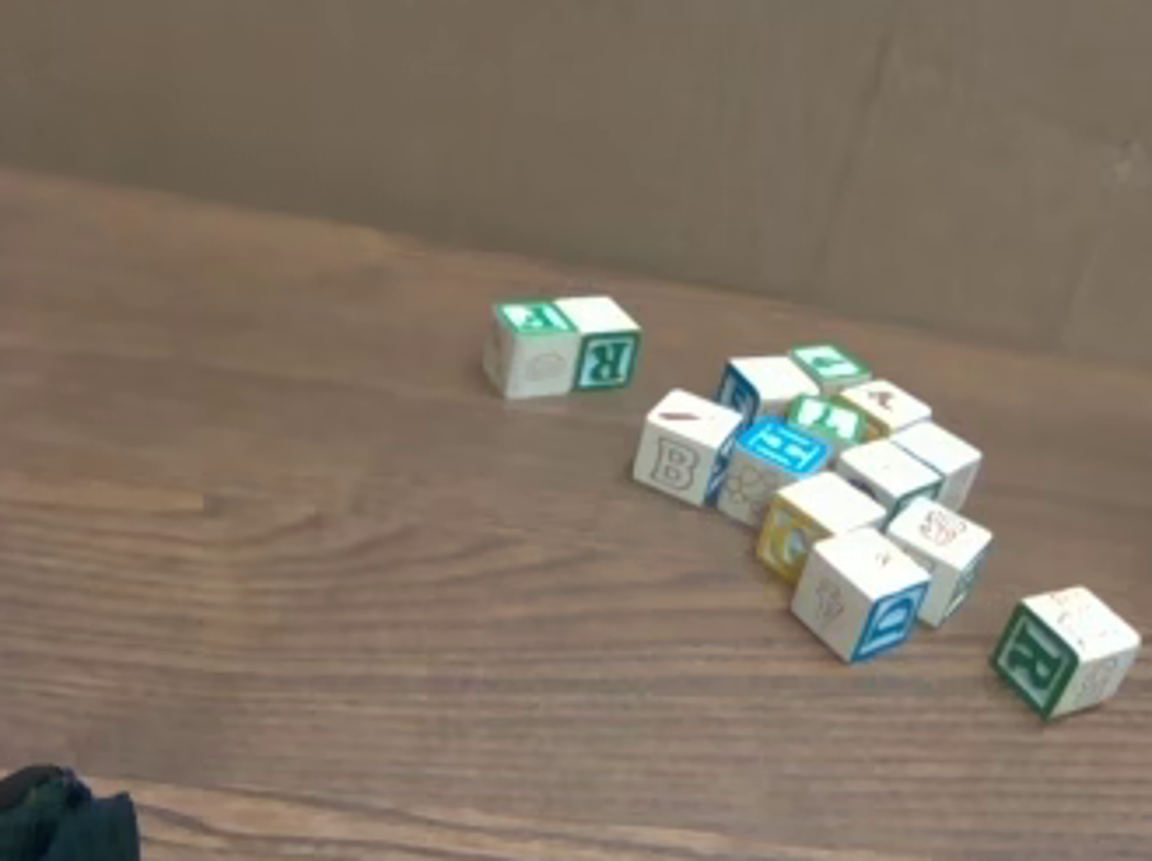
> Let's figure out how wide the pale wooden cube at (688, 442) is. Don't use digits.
Three centimetres
